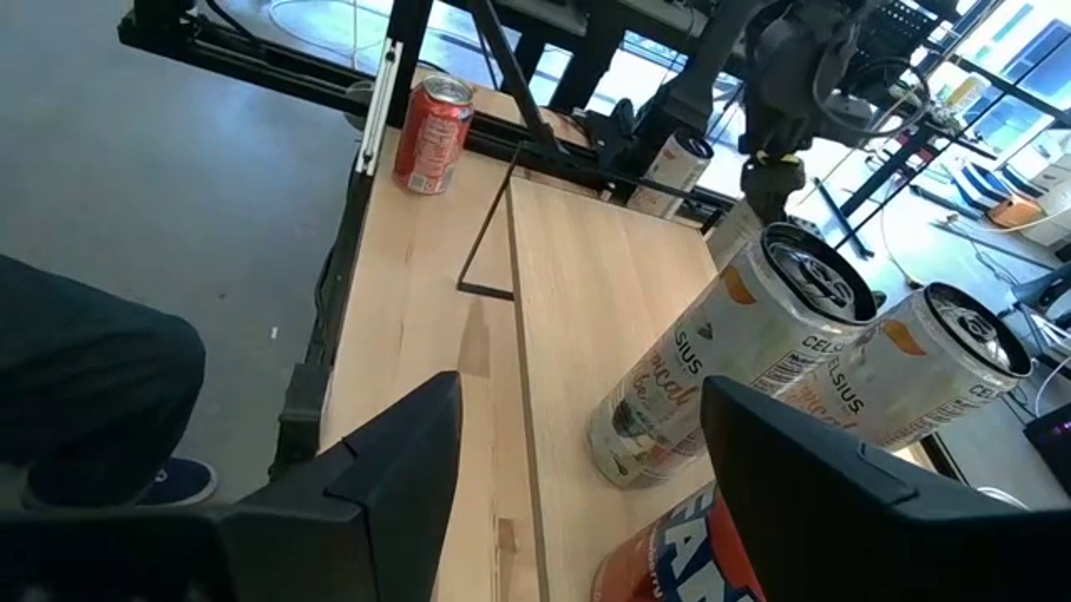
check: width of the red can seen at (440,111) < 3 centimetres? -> no
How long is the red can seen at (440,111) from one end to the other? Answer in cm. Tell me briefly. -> close to 12.6 centimetres
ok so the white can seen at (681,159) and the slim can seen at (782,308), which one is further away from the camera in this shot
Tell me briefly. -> The white can.
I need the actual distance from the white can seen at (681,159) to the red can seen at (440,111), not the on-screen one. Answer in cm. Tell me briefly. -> 28.6 centimetres
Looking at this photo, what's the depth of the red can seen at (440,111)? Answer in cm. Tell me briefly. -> Around 54.4 centimetres.
